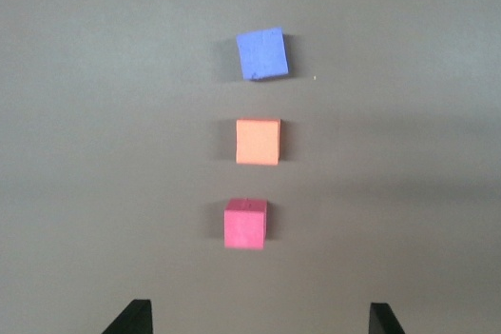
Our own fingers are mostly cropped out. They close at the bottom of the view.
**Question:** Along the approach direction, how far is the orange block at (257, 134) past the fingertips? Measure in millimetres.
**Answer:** 355 millimetres

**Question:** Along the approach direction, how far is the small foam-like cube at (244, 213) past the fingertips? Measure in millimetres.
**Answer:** 384 millimetres

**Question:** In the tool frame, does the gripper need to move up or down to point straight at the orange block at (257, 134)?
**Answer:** up

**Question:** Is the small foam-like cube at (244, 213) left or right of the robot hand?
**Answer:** left

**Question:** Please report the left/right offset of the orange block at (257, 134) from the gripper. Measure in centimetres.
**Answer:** left: 2.8 centimetres

